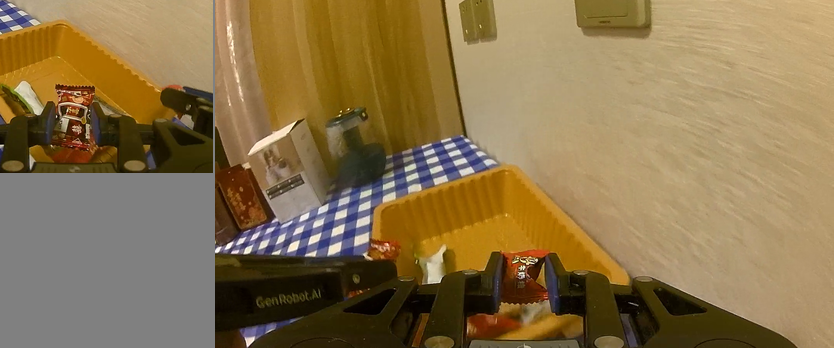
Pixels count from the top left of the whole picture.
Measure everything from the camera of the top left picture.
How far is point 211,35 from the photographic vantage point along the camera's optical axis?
282 millimetres

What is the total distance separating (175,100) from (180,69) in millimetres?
162

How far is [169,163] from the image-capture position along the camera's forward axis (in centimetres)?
6.6

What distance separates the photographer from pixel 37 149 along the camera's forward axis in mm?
185

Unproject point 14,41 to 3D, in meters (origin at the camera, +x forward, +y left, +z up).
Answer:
(0.307, 0.149, 0.071)

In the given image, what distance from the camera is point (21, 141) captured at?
2.99 inches

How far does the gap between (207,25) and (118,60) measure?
6.10 inches

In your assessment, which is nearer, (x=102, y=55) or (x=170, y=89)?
(x=170, y=89)

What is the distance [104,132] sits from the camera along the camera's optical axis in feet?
0.330

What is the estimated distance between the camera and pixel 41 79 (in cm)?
34.4

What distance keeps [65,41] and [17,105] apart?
0.526ft

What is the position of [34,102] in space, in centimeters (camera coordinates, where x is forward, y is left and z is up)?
(27.2, 9.8, -2.4)

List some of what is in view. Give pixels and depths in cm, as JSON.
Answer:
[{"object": "orange tray", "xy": [29, 49], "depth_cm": 34.0}, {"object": "red candy packet", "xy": [74, 116], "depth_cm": 15.1}, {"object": "white-and-green wrapper", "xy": [25, 97], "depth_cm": 27.5}]

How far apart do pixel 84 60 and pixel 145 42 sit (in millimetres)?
113

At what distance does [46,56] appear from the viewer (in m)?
0.378

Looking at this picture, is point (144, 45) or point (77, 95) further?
point (144, 45)

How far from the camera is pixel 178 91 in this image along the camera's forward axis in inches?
7.36

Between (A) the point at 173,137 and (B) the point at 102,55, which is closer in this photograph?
(A) the point at 173,137
